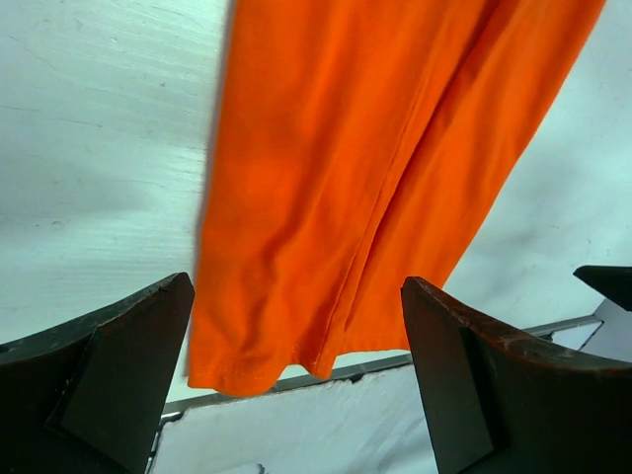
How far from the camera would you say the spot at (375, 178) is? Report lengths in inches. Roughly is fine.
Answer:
Around 9 inches.
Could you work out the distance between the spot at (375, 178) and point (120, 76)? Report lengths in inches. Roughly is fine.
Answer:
Best guess: 5 inches.
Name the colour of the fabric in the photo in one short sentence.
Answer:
The fabric is bright orange.
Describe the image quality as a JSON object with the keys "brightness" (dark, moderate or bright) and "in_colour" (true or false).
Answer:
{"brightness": "moderate", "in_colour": true}
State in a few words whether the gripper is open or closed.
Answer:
Open, jaws apart
